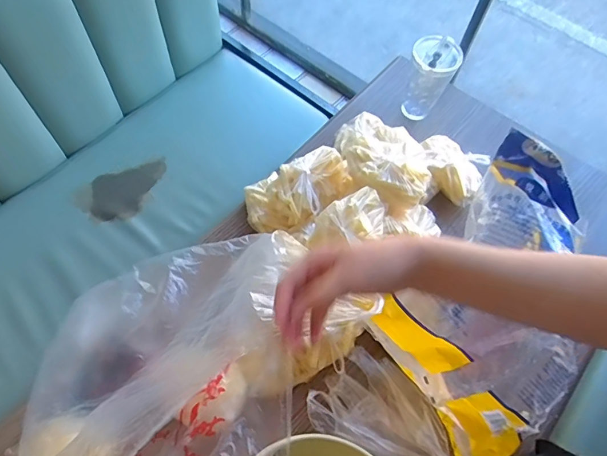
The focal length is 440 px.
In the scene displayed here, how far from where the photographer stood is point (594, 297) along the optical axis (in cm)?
35.8

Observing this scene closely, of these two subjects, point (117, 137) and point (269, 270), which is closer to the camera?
point (269, 270)

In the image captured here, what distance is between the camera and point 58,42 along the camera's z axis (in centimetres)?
96.7

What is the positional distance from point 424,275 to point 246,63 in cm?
117.7

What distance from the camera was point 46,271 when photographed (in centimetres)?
100.0

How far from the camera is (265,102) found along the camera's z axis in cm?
132.2

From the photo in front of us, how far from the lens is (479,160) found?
32.06 inches

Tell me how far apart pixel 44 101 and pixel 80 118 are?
114 mm

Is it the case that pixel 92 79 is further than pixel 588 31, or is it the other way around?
pixel 588 31

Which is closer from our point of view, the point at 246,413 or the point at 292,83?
the point at 246,413

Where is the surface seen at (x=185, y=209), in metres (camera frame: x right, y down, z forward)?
(-0.300, -0.046, 1.103)

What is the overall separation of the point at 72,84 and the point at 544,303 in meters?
1.11

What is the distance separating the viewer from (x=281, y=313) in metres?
0.36

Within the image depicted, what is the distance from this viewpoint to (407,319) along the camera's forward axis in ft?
1.71

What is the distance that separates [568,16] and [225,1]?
1.83 meters

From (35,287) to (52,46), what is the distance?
54.4cm

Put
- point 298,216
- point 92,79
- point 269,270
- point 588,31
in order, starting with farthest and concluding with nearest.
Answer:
point 588,31
point 92,79
point 298,216
point 269,270

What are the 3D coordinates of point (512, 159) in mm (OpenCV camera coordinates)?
(268, -88, 584)

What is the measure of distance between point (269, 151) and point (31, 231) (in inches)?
24.92

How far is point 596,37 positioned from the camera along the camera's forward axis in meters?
2.24

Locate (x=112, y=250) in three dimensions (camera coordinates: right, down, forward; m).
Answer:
(-0.459, 0.054, 1.039)

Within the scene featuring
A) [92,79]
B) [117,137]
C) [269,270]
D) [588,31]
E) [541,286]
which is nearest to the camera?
[541,286]

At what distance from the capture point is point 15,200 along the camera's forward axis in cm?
110.8
